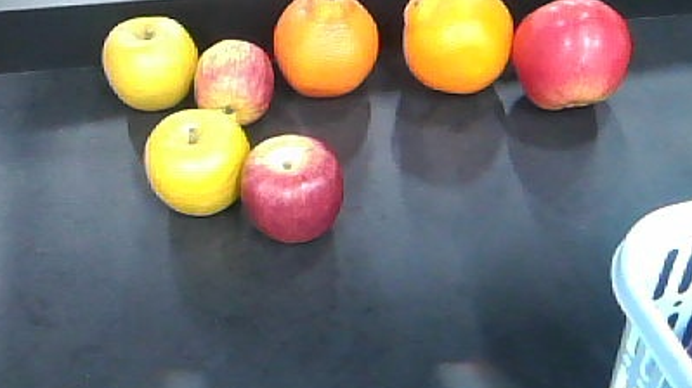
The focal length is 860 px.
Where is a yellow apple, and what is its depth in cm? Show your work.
Pixel: (150, 56)
Endpoints: (103, 63), (196, 63)
Apparent size = 196 - 103 = 93 px
Actual size: about 7.7 cm
Distance from the camera = focal length * actual size / apparent size = 860 * 7.7 / 93 = 71.2 cm
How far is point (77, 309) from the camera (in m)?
0.618
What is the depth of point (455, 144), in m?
0.715
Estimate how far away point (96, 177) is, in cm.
70.5
